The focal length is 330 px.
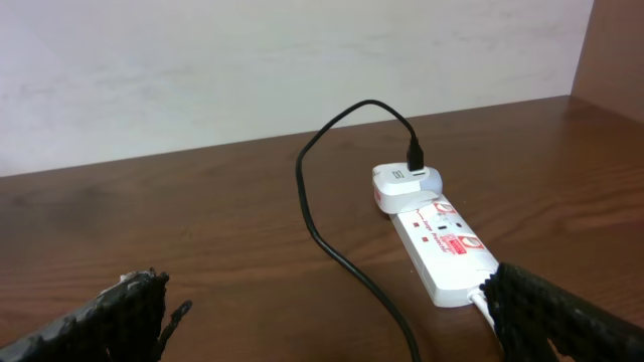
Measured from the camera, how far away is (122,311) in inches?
3.03

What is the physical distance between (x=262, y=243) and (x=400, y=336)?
17.7 cm

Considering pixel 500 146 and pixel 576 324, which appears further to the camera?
pixel 500 146

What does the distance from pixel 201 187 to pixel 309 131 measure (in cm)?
23.4

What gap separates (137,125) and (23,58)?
182mm

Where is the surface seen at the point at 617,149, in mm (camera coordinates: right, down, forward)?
(418, -42, 454)

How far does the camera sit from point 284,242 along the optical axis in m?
0.36

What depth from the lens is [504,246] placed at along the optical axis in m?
0.32

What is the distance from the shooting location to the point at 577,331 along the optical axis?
63 millimetres

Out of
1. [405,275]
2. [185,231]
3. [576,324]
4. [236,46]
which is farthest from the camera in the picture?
[236,46]

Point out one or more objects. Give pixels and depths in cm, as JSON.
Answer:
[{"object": "white adapter", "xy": [405, 185], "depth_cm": 33.7}]

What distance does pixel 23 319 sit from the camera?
1.020 ft

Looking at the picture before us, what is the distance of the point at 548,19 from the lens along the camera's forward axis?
0.57 metres

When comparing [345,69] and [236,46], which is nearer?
[236,46]

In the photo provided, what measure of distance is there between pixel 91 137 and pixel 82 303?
1.218 feet

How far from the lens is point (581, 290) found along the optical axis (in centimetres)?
27.2

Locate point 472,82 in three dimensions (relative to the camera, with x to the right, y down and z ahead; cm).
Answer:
(28.9, -18.2, 61.3)

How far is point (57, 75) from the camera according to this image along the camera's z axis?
0.53 metres
